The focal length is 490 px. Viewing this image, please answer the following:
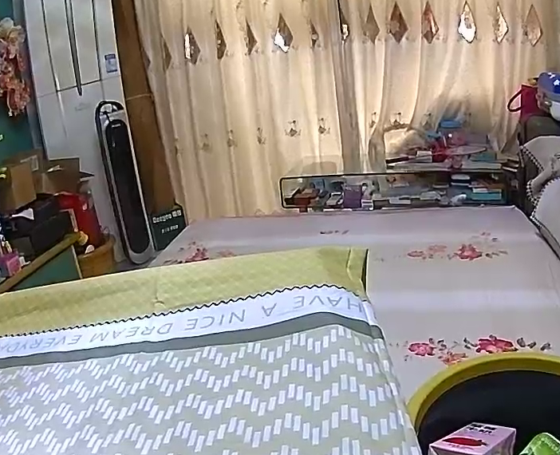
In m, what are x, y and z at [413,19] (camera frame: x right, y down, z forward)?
(0.728, -1.244, 2.617)

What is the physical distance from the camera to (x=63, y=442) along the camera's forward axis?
0.341 metres

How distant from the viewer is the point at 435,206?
2498 mm

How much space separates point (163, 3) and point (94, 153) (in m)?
1.041

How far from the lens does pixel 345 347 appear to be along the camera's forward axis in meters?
0.406

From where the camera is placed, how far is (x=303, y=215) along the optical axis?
265.9cm

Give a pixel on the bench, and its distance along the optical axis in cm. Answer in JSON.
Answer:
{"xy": [147, 446], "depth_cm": 32.6}

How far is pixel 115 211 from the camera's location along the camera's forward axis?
8.701 ft

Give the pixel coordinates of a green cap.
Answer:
(546, 449)

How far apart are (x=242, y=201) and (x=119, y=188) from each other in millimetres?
838

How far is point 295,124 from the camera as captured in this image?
300.3 cm

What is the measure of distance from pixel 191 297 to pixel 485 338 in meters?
1.040

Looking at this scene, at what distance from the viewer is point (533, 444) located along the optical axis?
386mm

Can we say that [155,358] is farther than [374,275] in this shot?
No

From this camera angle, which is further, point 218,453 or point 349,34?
point 349,34

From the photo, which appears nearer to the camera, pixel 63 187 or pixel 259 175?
pixel 63 187

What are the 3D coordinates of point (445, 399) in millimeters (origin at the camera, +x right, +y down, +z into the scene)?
(155, 158, 421)

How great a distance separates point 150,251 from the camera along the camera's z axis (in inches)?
107.14

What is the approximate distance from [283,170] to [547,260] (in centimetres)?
173.7
